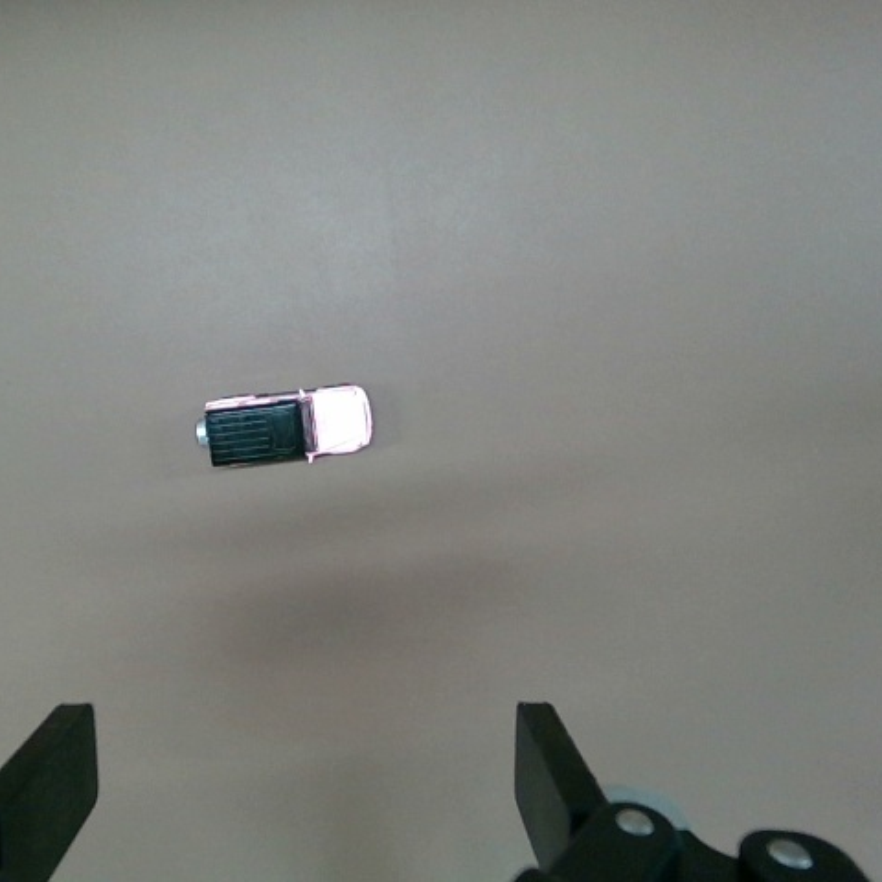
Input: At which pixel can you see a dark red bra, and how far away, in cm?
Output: Can't see any dark red bra
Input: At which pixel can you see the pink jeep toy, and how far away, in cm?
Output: [287, 429], 52.7 cm
